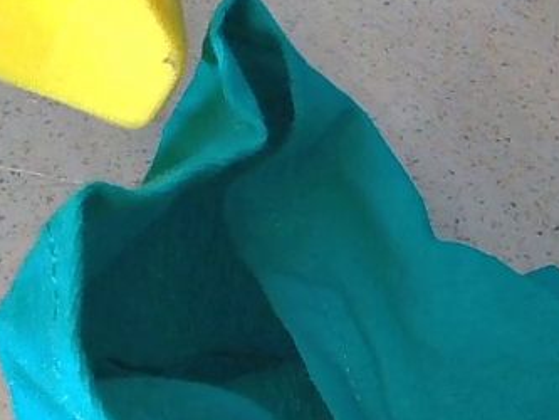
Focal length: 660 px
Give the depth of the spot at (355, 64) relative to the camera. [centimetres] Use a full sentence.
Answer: The estimated depth of the spot at (355, 64) from the camera is 44.8 cm.
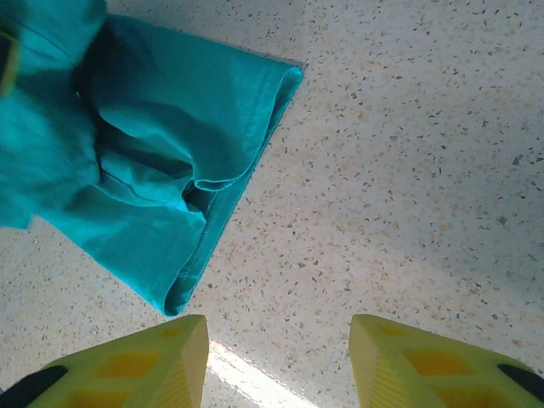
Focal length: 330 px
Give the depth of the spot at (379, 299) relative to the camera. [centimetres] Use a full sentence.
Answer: The estimated depth of the spot at (379, 299) from the camera is 18.3 cm.
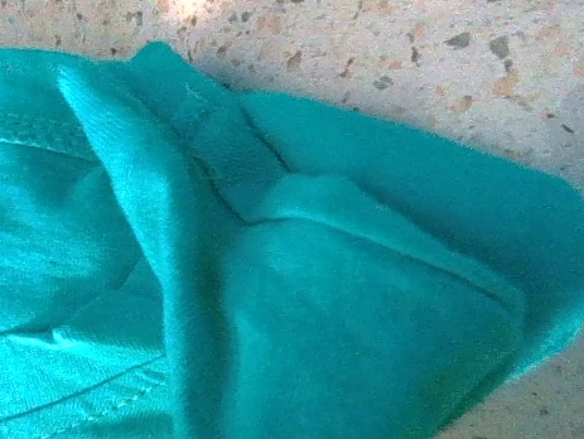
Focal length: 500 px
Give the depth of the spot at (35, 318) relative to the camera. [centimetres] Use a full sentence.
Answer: The estimated depth of the spot at (35, 318) from the camera is 11.4 cm.
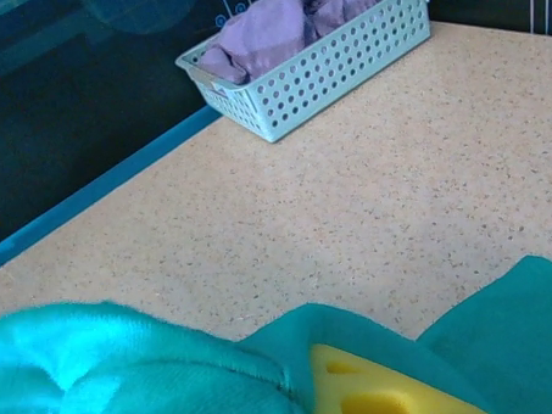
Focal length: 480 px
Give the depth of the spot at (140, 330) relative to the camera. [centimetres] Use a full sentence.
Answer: The estimated depth of the spot at (140, 330) from the camera is 6.4 cm.
